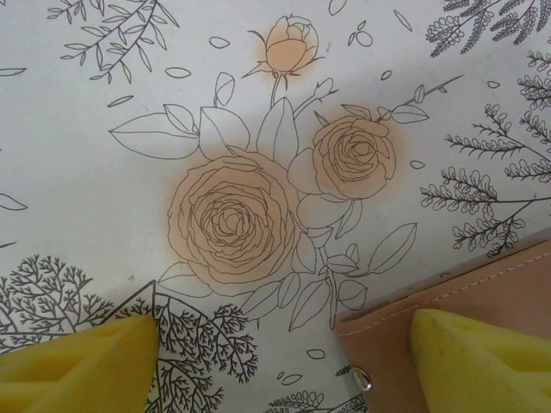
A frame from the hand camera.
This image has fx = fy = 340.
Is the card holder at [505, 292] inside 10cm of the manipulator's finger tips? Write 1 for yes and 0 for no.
1
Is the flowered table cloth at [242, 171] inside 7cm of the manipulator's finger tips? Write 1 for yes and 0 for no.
1
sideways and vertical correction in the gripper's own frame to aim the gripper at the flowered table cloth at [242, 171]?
1.3cm to the left and 3.7cm up
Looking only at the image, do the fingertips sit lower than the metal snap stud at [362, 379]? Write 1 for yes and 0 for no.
0
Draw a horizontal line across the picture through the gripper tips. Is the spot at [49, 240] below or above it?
above
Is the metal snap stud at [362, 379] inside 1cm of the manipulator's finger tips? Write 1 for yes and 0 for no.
0
